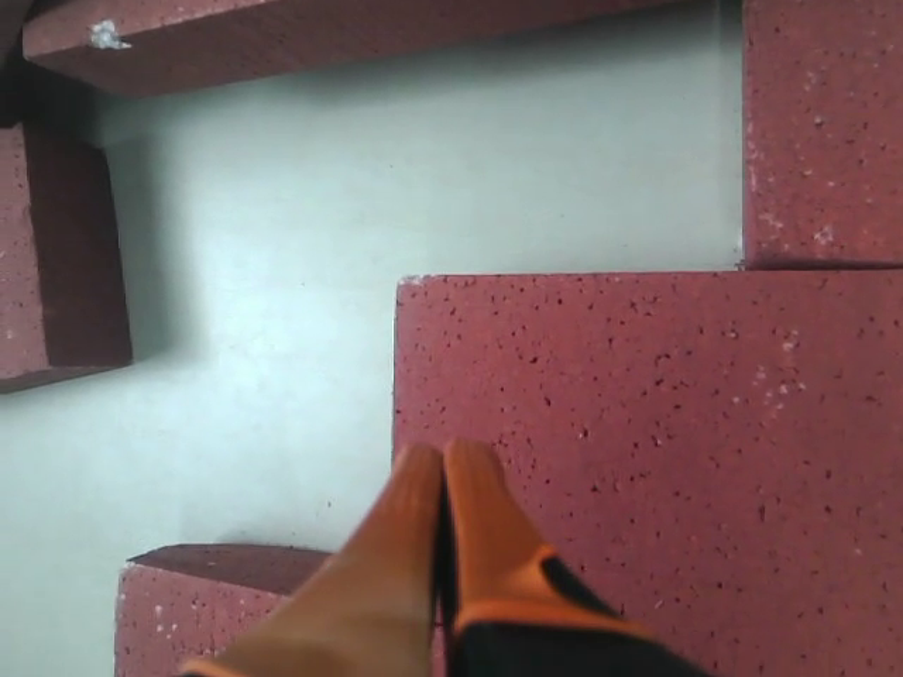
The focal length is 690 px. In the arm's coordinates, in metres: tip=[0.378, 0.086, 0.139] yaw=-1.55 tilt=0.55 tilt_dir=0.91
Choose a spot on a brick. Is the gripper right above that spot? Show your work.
Brick: pixel (649, 439)
Going straight down, the gripper lands at: (588, 405)
Gap right in the image ≈ 0.019 m
Gap up in the image ≈ -0.008 m
Image right, in the arm's axes = (cos(yaw), sin(yaw)) = (cos(-1.55), sin(-1.55)) = (0.021, -1.000)
Image up, in the arm's axes = (-sin(yaw), cos(yaw)) = (1.000, 0.021)
Move = gap right · image right + gap up · image up = 0.019 · (0.021, -1.000) + (-0.008) · (1.000, 0.021) = (-0.008, -0.019) m
Goal = tip + move = (0.378, 0.086) + (-0.008, -0.019) = (0.370, 0.067) m
Length of the move = √((-0.008)² + (-0.019)²) = 0.021 m
Lined up (within 0.02 m)? 0.021 ≥ 0.02, so no
